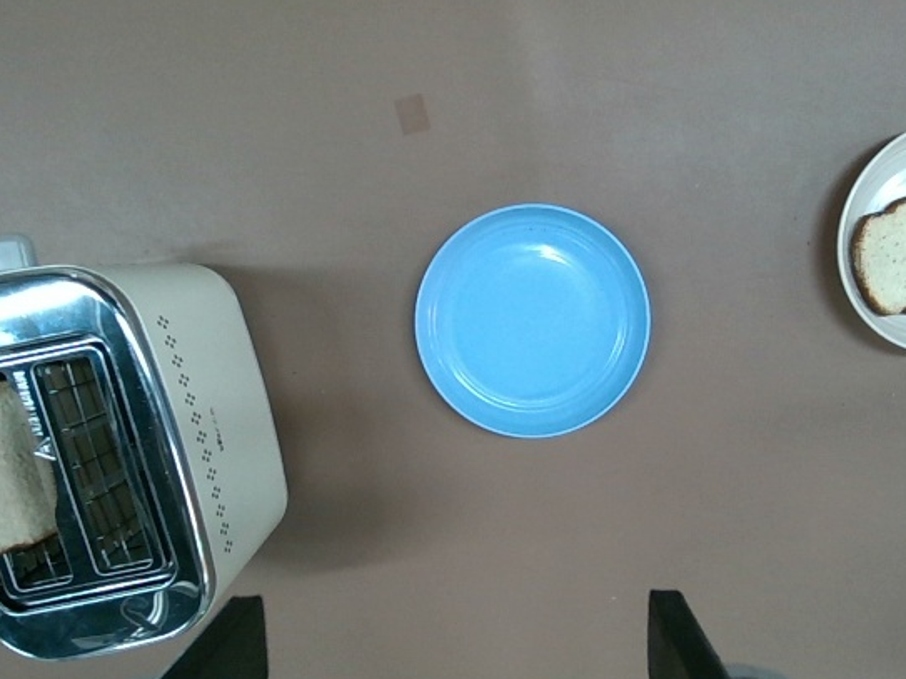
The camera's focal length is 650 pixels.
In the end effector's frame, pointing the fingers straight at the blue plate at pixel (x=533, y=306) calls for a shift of 3.6 cm to the right and 7.6 cm up.
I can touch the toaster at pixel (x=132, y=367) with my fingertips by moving 21.3 cm to the left, 3.9 cm up and 22.6 cm forward.
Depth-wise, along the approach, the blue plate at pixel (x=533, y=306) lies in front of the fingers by 40.5 cm.
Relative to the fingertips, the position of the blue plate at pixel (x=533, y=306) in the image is higher.
